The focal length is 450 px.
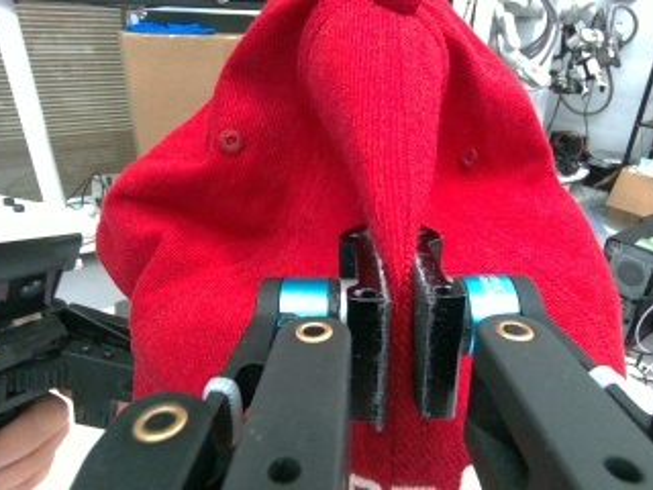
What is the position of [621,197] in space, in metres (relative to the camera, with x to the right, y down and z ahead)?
(1.623, -0.264, 2.376)

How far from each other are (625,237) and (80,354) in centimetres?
166.2

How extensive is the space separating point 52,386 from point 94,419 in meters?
0.024

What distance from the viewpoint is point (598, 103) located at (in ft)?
9.874

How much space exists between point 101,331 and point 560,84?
3101mm

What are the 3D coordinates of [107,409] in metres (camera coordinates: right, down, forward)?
(-0.099, 0.074, 0.202)

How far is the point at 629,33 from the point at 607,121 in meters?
0.551

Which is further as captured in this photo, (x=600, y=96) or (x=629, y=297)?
(x=600, y=96)

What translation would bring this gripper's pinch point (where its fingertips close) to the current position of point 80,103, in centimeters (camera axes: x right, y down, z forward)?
(-133.5, -77.1, 230.3)

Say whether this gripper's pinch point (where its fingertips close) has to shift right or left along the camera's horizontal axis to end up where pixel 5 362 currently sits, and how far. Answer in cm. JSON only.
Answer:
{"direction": "left", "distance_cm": 14.4}

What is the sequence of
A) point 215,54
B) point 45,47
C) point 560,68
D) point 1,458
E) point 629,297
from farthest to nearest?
1. point 560,68
2. point 45,47
3. point 215,54
4. point 629,297
5. point 1,458

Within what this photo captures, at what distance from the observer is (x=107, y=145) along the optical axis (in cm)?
254.7

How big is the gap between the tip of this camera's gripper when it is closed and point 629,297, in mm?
1641

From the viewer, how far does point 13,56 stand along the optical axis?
116.3 centimetres

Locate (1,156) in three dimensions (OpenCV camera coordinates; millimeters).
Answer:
(-1703, -466, 2360)

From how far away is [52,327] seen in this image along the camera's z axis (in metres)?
0.205

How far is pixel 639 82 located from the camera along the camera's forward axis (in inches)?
108.96

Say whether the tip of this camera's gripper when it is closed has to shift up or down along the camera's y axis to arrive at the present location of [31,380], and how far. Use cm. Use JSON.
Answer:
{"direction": "down", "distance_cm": 5.3}

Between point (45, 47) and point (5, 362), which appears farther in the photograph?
point (45, 47)

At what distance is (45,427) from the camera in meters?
0.225

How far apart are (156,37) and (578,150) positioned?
2.780 m

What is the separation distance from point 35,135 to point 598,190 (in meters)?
3.130

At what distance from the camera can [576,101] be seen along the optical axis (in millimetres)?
3140

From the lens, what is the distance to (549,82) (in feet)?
8.634

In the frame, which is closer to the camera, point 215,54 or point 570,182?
point 215,54

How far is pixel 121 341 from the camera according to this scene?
0.211 metres

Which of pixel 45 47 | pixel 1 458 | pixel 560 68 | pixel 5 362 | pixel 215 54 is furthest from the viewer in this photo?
pixel 560 68
